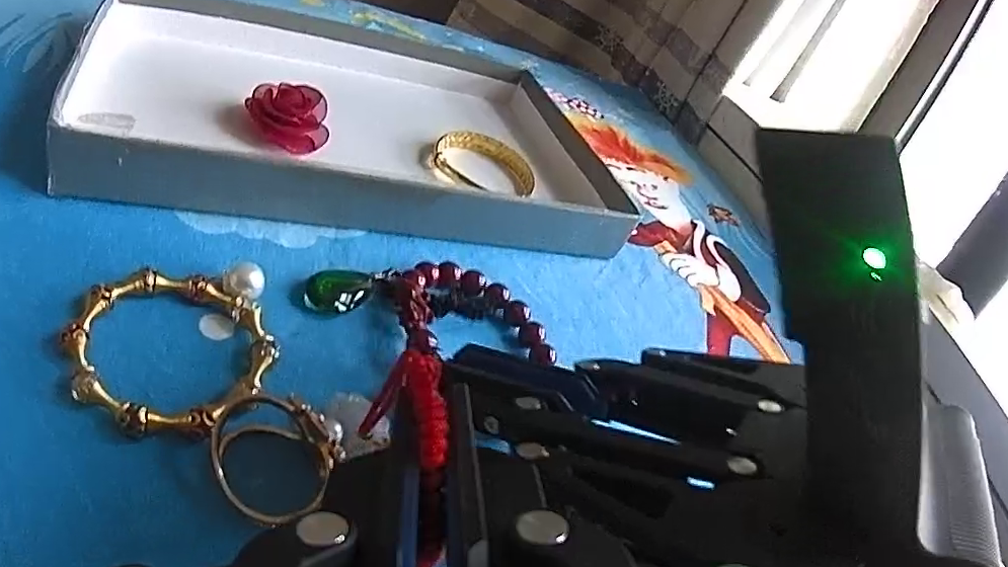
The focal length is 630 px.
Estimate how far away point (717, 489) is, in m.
0.119
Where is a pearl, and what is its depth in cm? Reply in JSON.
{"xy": [245, 279], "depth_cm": 21.9}
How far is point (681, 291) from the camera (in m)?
0.359
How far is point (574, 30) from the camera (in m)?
0.771
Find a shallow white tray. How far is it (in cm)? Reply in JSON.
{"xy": [178, 65], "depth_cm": 32.6}
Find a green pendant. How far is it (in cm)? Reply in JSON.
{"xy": [335, 289], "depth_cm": 24.1}
